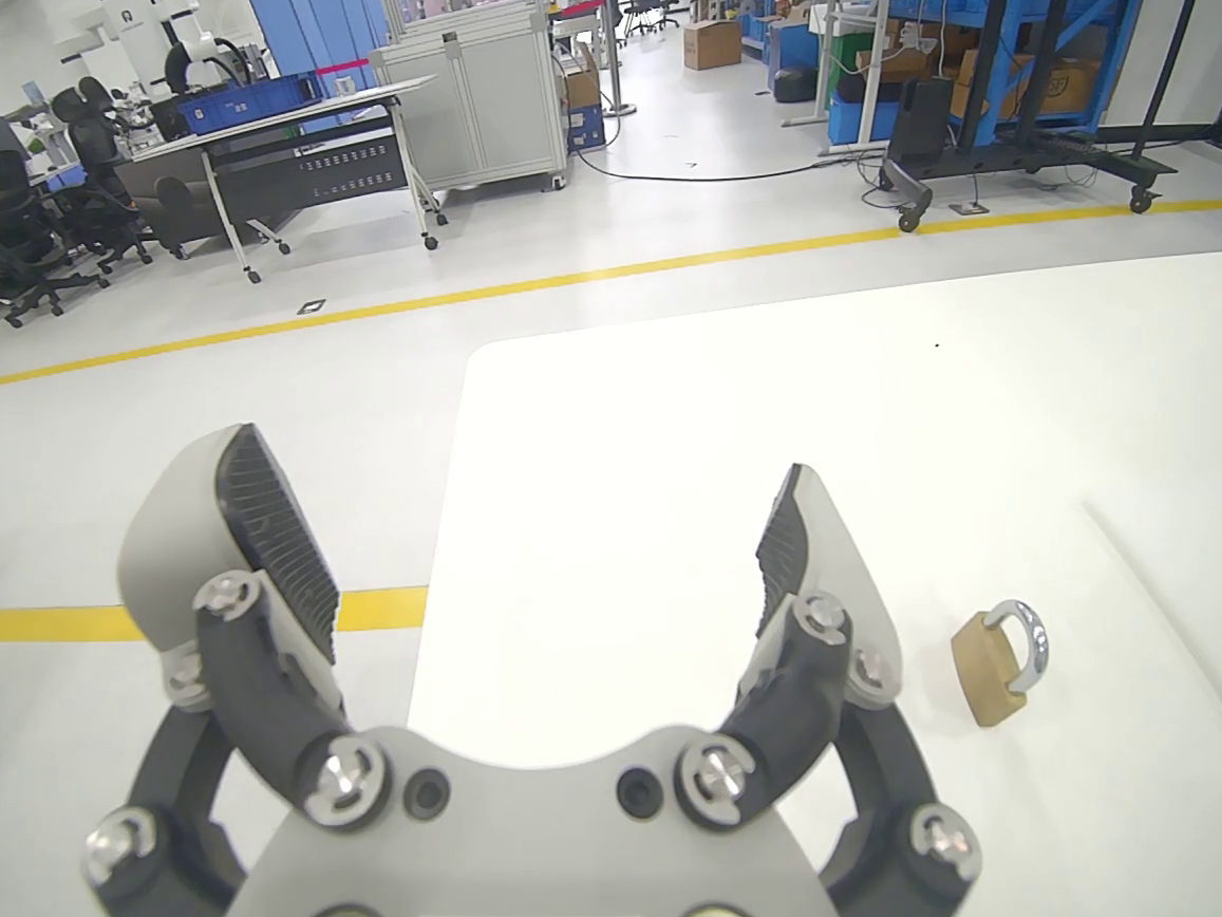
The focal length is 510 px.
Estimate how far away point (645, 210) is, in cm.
247.0
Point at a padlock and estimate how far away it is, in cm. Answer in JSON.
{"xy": [988, 676], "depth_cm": 22.2}
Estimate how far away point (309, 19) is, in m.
4.744
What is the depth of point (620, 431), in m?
0.403
